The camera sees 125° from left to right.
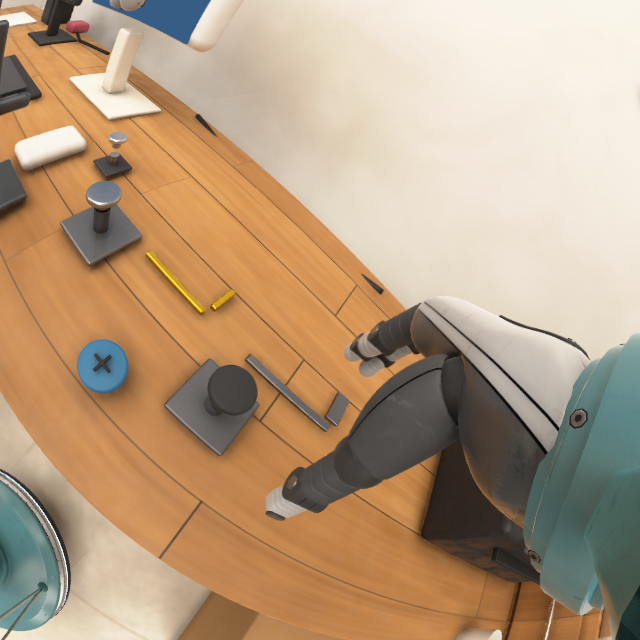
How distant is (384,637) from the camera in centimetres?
25.8

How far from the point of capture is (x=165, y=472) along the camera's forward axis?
26.1 centimetres

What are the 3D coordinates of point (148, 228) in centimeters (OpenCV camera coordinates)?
(-27.2, -14.5, 39.3)

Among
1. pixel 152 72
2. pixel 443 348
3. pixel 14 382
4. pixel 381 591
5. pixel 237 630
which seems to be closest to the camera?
pixel 443 348

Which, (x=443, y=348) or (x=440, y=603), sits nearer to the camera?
(x=443, y=348)

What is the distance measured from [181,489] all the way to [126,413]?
105 mm

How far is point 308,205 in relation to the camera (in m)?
0.90

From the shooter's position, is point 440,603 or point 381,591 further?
point 440,603

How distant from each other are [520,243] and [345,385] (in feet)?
2.11

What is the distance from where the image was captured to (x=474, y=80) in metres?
0.48

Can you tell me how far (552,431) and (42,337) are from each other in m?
0.42

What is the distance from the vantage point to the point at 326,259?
0.63 meters

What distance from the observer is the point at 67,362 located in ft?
0.80

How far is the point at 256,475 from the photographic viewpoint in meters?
0.32

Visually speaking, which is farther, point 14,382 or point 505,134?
point 505,134

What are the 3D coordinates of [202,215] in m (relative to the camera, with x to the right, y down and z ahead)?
(-0.211, -0.188, 0.475)

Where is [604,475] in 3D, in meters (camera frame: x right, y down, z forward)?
(0.042, 0.023, 0.024)

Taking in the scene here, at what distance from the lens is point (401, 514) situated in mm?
409

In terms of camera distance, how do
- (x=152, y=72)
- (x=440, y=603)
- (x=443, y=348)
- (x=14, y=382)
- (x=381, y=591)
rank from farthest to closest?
(x=152, y=72)
(x=440, y=603)
(x=381, y=591)
(x=14, y=382)
(x=443, y=348)

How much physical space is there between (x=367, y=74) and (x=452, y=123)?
264 millimetres

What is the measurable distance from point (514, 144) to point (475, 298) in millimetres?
478

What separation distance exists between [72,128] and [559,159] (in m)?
1.11

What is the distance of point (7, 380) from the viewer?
184 mm
